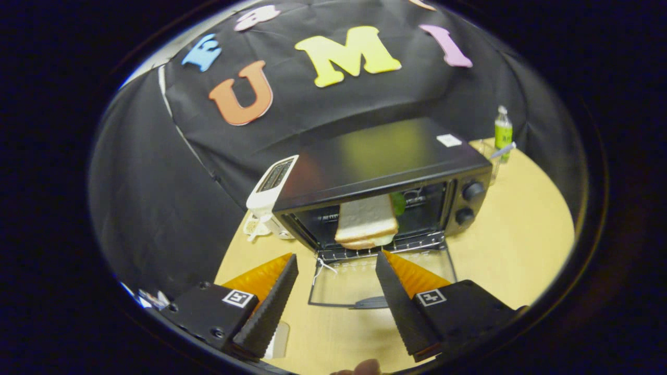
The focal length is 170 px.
closer one? the spot at (427, 178) / the spot at (367, 269) -> the spot at (427, 178)
Distance of the spot at (278, 133) from the lens, in cm? -> 61.7 cm
How much distance separates the camera from the spot at (301, 112), in cm? -> 56.5 cm
Distance of the spot at (247, 87) from the lens, in cm? -> 49.3 cm
